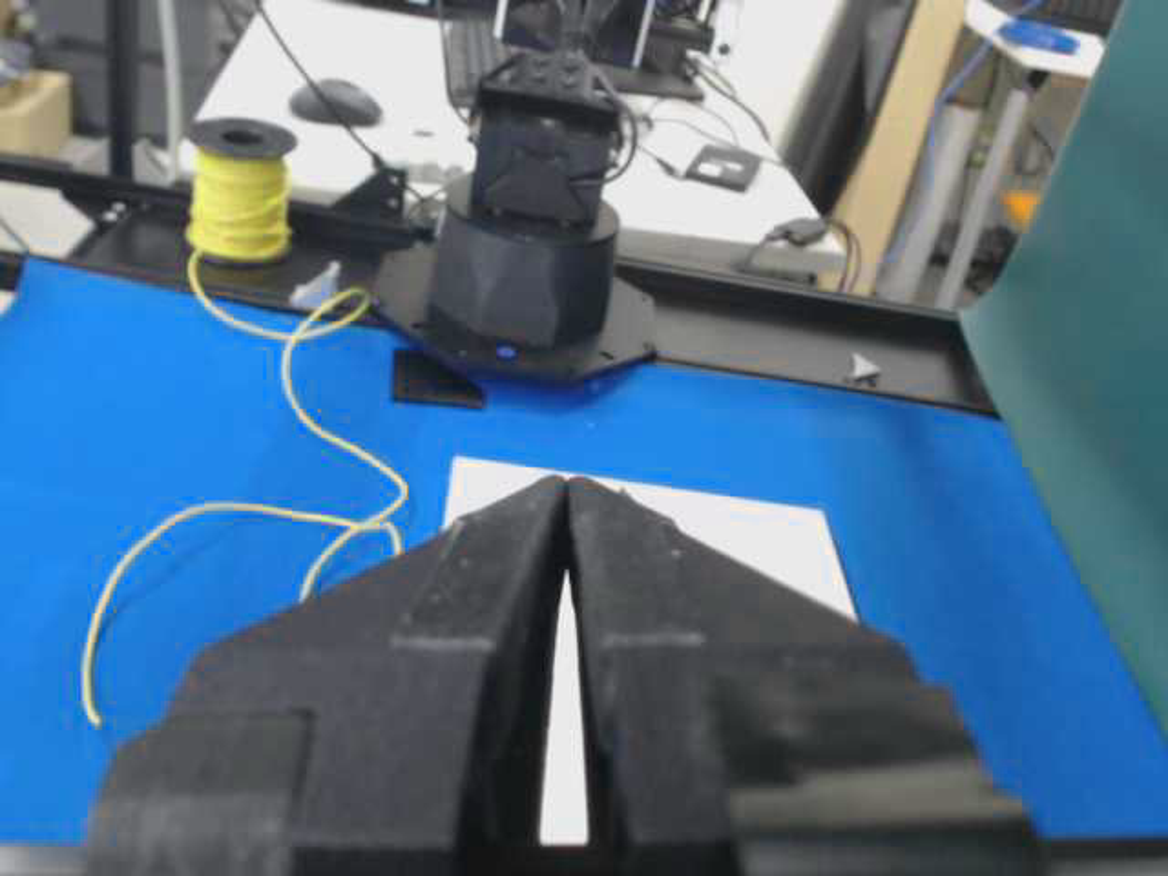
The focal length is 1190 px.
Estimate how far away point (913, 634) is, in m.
0.59
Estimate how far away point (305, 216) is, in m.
0.86
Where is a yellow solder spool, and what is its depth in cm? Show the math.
Location: (241, 187)
Edges: (238, 263), (243, 117)
Apparent span = sqrt((243 - 238)**2 + (263 - 117)**2) = 146 px
True span ~ 10.0 cm
Depth = focal length * true span / apparent span = 1190 * 10.0 / 146 = 81.5 cm
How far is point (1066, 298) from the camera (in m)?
0.66
